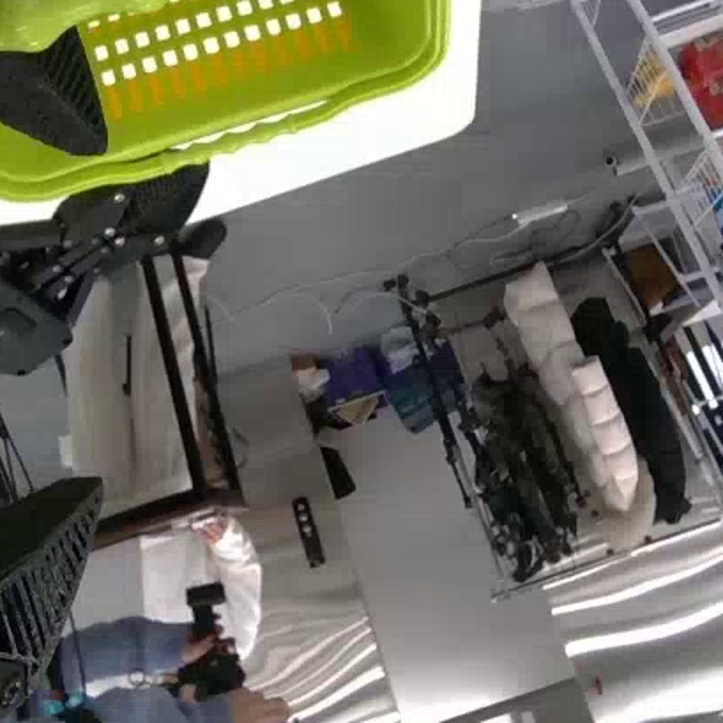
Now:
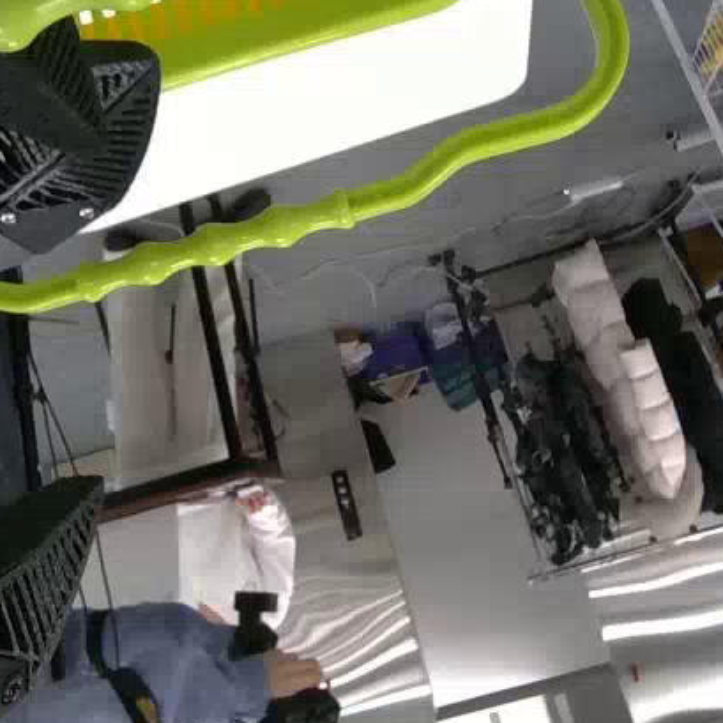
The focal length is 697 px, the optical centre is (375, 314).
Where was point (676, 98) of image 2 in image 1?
[614, 126]
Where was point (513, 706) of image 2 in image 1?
out of view
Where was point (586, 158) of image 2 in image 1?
[531, 183]
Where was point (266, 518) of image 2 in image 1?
[230, 547]
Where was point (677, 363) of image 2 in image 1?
[626, 378]
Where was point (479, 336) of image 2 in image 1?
[435, 359]
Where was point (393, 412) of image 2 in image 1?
[352, 438]
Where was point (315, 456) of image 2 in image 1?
[276, 485]
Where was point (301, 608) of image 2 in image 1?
[268, 642]
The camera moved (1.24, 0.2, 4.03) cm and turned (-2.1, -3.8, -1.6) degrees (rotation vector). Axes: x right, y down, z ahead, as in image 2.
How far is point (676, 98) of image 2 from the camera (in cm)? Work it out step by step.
Match in image 1: (614, 126)
Lens distortion: small
Corrected for the turn = (614, 126) rotated by (2.1, 3.8, 1.6) degrees = (676, 101)
Disparity in y = 101 - 98 = 3 px, too small to triangulate
Estimated depth ≈ 254.1 cm
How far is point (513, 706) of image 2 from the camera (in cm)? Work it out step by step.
Match in image 1: out of view, so can't triangulate
Estimated depth ≈ 340.2 cm
